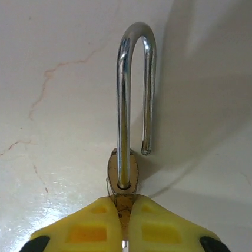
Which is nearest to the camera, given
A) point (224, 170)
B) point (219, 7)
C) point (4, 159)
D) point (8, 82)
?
point (219, 7)

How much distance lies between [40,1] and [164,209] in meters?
0.09

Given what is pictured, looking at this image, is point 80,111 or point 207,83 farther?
point 80,111

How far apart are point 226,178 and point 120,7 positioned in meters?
0.08

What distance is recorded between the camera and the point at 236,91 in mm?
80

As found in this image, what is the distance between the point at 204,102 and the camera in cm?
8.5

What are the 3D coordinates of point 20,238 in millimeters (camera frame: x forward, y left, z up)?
(183, 85, -91)

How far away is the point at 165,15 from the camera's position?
3.03 inches

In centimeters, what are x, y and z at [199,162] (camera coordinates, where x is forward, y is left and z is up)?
(9.7, -3.1, -1.5)

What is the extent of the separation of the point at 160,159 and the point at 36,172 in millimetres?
79

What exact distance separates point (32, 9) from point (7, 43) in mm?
22

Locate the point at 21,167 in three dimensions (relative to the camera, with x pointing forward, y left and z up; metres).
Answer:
(0.142, 0.065, -0.026)

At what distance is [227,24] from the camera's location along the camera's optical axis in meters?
0.07

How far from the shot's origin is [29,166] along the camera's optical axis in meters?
0.14

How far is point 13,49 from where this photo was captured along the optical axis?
0.344 feet

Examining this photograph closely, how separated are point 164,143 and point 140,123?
0.01 metres

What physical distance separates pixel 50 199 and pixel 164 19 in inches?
4.84

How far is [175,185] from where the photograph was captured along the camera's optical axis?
4.18 inches

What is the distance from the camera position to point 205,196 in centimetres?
10.3

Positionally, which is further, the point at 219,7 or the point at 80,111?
the point at 80,111

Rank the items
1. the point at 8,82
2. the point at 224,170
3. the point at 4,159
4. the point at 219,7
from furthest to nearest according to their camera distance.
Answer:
1. the point at 4,159
2. the point at 8,82
3. the point at 224,170
4. the point at 219,7

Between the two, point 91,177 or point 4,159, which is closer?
point 91,177

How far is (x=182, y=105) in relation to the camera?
0.290 ft
